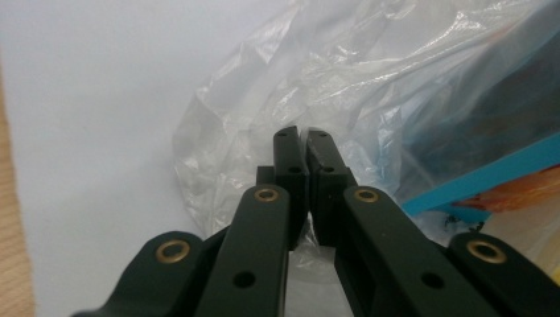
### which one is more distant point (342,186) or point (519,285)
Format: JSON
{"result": "point (342,186)"}

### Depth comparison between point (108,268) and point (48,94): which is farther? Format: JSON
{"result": "point (48,94)"}

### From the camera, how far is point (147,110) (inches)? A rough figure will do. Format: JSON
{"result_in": 6}

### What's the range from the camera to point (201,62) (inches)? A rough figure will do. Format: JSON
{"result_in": 7}

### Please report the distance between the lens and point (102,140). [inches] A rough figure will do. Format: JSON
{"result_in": 5}

